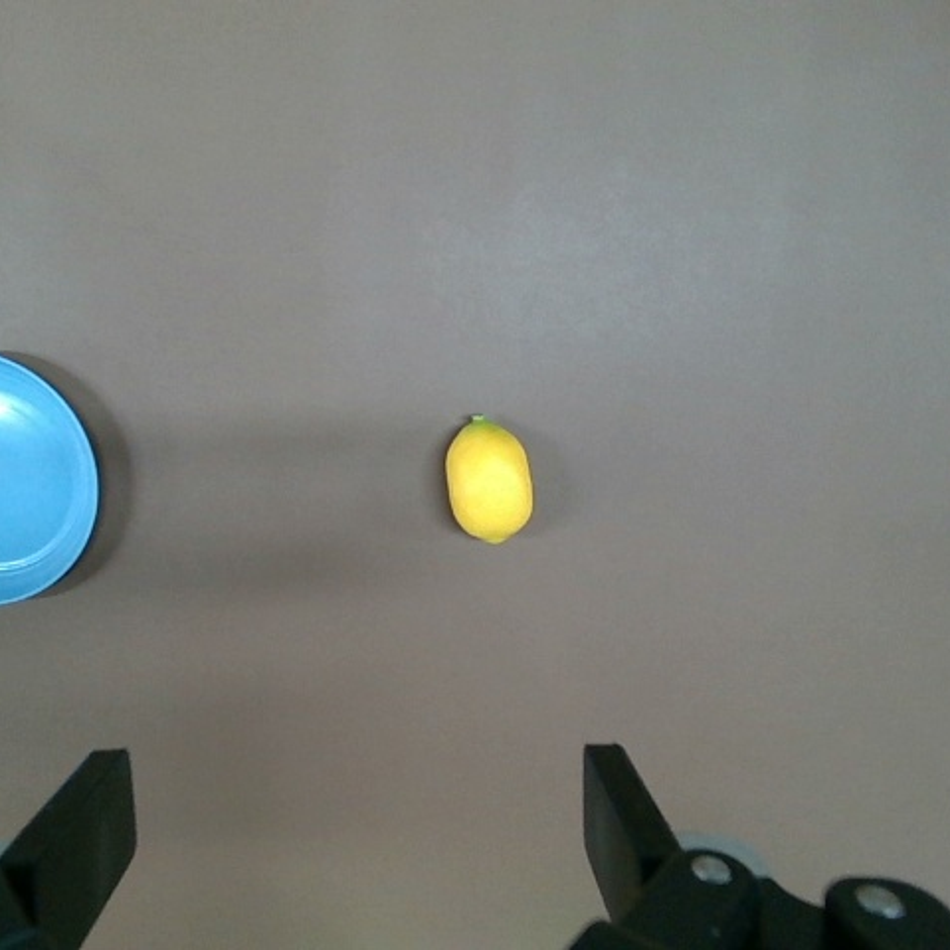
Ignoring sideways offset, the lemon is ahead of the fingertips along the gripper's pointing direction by 37.8 cm.
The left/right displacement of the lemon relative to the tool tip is 6.8 cm to the right.
